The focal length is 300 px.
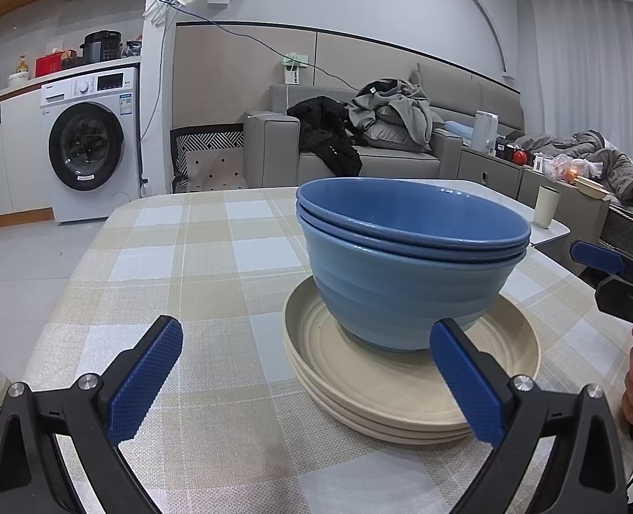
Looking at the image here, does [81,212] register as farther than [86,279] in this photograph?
Yes

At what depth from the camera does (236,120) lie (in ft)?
7.054

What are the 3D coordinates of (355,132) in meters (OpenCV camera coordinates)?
(0.328, -1.007, 2.247)

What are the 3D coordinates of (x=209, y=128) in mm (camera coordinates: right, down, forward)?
(-904, -1076, 2224)

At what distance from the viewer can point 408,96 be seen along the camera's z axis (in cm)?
223.5

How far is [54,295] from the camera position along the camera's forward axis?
918 mm

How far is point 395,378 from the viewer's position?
0.713 feet

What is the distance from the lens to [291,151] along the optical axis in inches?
70.24

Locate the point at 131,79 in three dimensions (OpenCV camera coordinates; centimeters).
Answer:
(-115.7, -109.8, 134.0)

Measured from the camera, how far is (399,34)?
7.356 ft

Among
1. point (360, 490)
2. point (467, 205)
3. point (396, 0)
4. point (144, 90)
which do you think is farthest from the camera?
point (396, 0)

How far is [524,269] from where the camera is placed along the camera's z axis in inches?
17.02

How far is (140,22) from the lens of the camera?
4.560 feet

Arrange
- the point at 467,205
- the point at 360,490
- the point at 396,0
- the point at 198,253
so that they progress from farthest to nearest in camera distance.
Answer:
the point at 396,0
the point at 198,253
the point at 467,205
the point at 360,490

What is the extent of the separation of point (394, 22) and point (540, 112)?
2447mm

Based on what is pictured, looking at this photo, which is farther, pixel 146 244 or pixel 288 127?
pixel 288 127

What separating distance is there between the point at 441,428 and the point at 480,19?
14.520 feet

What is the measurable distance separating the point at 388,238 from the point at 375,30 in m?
2.946

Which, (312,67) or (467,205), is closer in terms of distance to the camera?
(467,205)

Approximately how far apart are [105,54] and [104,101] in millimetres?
547

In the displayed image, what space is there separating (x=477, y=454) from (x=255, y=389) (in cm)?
17.9

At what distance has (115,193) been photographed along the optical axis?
1.598 meters

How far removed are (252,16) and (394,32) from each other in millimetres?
1404
